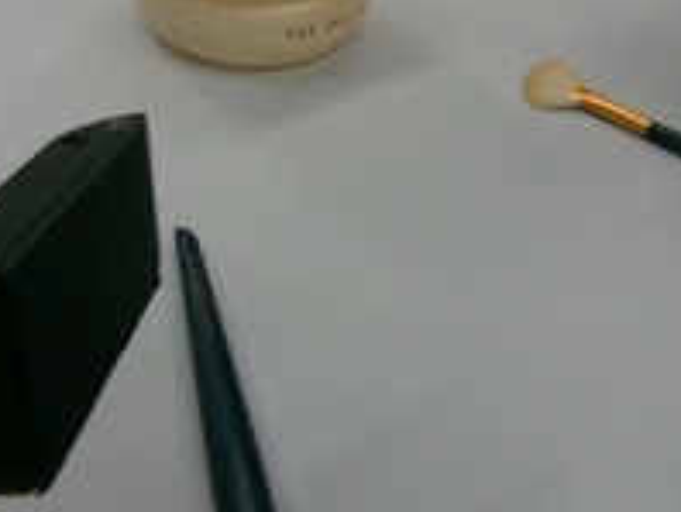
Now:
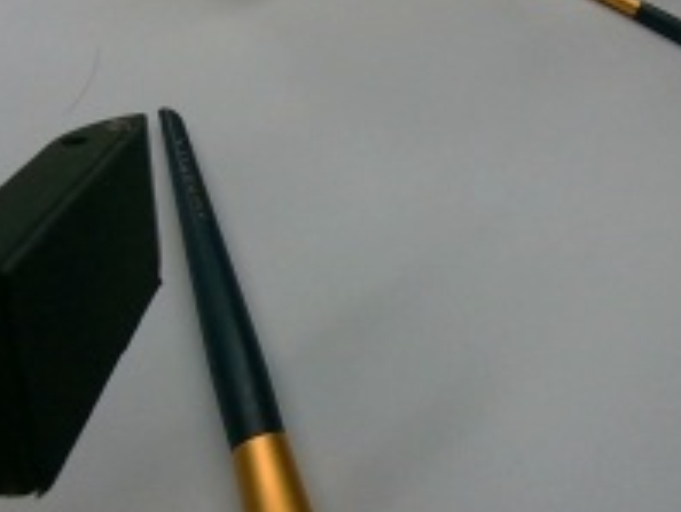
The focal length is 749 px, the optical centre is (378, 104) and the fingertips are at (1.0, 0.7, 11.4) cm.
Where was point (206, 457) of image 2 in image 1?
out of view
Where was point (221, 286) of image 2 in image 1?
[227, 403]
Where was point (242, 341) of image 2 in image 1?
[245, 457]
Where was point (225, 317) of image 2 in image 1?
[230, 435]
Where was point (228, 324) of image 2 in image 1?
[233, 442]
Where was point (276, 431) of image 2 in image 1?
out of view
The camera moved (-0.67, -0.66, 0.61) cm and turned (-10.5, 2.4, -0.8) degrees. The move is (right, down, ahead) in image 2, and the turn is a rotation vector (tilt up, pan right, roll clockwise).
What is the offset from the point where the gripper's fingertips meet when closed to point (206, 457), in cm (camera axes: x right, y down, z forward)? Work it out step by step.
Match in image 1: out of view, so can't triangulate
Depth ≈ 16.4 cm
Right of the camera = (x − centre x) × depth ÷ focal length = (206 − 378) × 16.4 ÷ 749 = -3.8 cm
Down from the camera = (y − centre y) × depth ÷ focal length = (457 − 104) × 16.4 ÷ 749 = 7.7 cm
From the fingertips = (right, down, depth) − fingertips = (-3.8, 7.7, 16.4) − (1.0, 0.7, 11.4) = (-4.8, 7.0, 5.0) cm
Between the fingers? no
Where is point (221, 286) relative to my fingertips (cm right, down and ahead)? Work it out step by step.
Match in image 1: (227, 403)
Lens distortion: small
Corrected for the turn = (227, 403) rotated by (10.5, -2.4, 0.8) degrees = (200, 253)
Shift in y = 253 − 286 = -33 px
Pixels from centre = 253 − 104 = 149 px
Depth = (focal length × move down − pixels from centre × move ahead) ÷ shift = (749 × (-0.66) − 149 × 0.61) ÷ (-33) = (-494.34 − 90.89) ÷ (-33) = -585.23 ÷ (-33) = 17.7 cm
Right of the camera = (x − centre x) × depth ÷ focal length = (221 − 378) × 17.7 ÷ 749 = -3.7 cm
Down from the camera = (y − centre y) × depth ÷ focal length = (286 − 104) × 17.7 ÷ 749 = 4.3 cm
From the fingertips = (right, down, depth) − fingertips = (-3.7, 4.3, 17.7) − (1.0, 0.7, 11.4) = (-4.7, 3.6, 6.3) cm
Between the fingers? no
